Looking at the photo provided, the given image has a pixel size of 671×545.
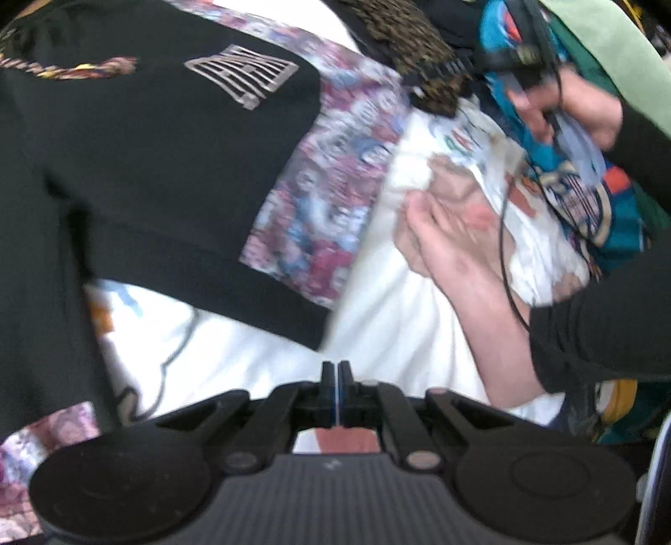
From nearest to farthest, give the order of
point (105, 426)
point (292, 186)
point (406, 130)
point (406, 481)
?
1. point (406, 481)
2. point (105, 426)
3. point (292, 186)
4. point (406, 130)

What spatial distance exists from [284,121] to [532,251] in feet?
1.200

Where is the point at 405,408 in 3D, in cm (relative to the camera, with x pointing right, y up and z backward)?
(2.1, -3.2, -8.4)

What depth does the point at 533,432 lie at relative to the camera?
2.41 inches

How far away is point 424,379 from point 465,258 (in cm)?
11.7

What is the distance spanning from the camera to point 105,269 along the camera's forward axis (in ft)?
0.490

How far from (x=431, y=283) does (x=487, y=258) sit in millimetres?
104

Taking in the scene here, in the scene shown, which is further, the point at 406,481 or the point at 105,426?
the point at 105,426

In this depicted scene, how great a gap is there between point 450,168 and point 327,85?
0.564ft

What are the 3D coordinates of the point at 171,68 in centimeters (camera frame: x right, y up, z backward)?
(-14.4, 20.4, -19.1)

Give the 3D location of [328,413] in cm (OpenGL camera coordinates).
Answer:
(-0.1, -3.8, -9.7)

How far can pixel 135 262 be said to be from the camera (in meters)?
0.157

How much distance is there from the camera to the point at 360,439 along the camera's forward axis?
20.0cm

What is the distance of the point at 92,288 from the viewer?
0.474ft

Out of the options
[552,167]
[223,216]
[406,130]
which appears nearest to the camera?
[223,216]

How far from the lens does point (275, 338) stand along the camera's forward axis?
0.193m

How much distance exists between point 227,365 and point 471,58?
12.40 inches

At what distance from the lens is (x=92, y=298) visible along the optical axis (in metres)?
0.143

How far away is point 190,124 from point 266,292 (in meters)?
0.142

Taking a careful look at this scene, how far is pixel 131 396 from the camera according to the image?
0.468 ft

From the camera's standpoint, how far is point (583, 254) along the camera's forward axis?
17.47 inches

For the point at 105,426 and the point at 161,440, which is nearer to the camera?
the point at 161,440

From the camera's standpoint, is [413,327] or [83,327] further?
[413,327]
